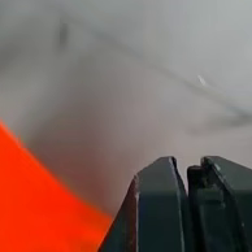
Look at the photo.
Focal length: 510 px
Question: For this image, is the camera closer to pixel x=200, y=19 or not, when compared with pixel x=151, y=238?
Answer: nope

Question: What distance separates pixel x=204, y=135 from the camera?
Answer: 29 centimeters

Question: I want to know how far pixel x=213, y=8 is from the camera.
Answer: 33 centimeters

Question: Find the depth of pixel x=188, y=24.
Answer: 33 centimeters

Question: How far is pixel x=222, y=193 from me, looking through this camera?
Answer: 8 centimeters

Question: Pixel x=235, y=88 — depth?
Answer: 30 centimeters

